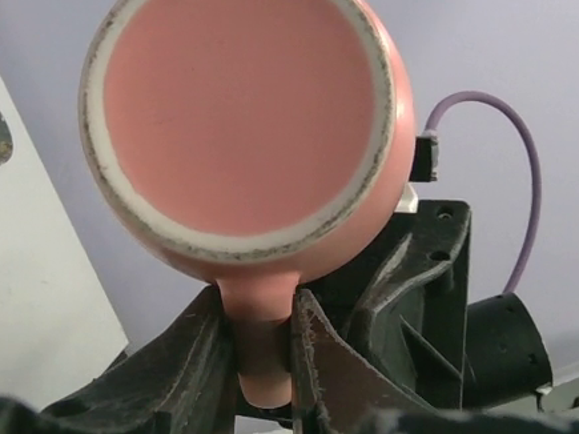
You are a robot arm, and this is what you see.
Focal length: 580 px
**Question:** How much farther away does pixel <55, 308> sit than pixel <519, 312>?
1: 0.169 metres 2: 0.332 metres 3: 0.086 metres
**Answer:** 2

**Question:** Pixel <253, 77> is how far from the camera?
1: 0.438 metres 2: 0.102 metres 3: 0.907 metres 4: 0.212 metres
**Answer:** 2

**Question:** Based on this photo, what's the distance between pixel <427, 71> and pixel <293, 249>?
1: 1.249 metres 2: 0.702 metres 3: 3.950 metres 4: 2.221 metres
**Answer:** 2

